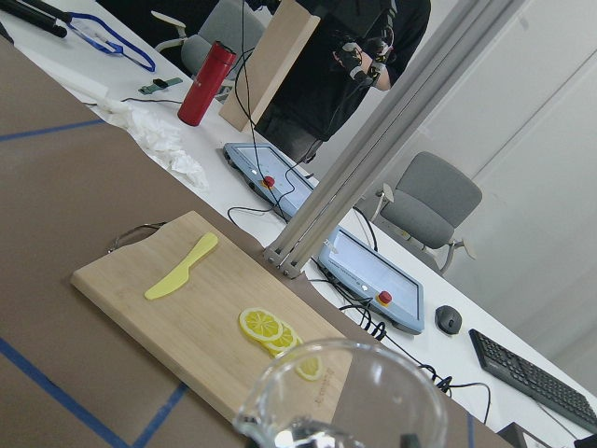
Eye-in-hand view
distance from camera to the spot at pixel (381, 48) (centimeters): 118.4
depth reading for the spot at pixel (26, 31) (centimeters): 103.7
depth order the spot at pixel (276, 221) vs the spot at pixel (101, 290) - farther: spot at pixel (276, 221)
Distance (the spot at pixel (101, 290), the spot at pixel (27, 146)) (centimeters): 27.5
